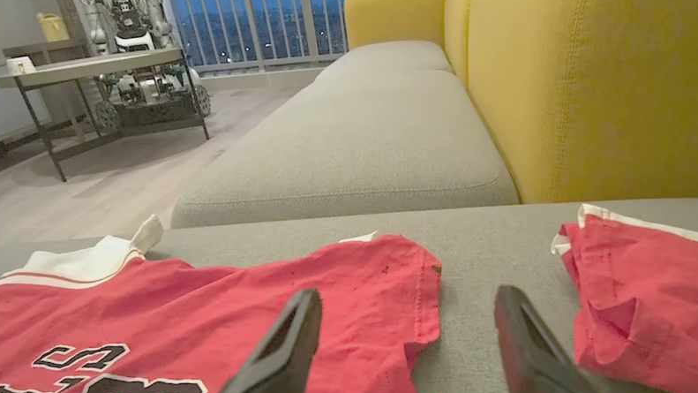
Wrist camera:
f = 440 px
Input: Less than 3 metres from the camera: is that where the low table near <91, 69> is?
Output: Yep
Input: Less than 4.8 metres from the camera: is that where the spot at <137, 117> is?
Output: Yep
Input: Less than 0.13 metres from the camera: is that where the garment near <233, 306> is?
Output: Nope
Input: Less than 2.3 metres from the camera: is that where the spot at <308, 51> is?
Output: Nope
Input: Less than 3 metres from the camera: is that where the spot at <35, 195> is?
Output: Yep
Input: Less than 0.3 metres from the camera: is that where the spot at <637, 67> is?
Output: Nope
